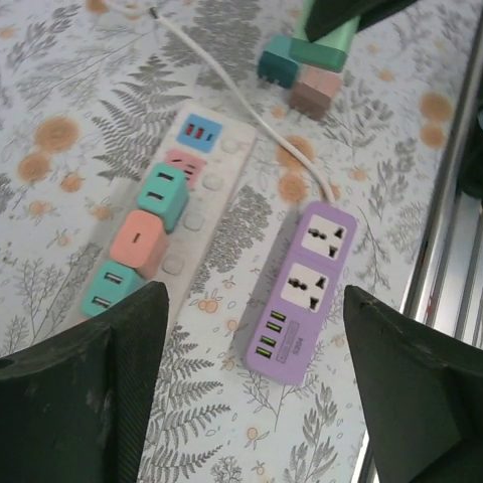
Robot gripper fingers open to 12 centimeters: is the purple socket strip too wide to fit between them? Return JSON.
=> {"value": false}
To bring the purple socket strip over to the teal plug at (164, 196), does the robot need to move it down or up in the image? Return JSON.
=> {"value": "up"}
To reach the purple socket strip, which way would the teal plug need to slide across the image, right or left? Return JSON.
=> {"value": "right"}
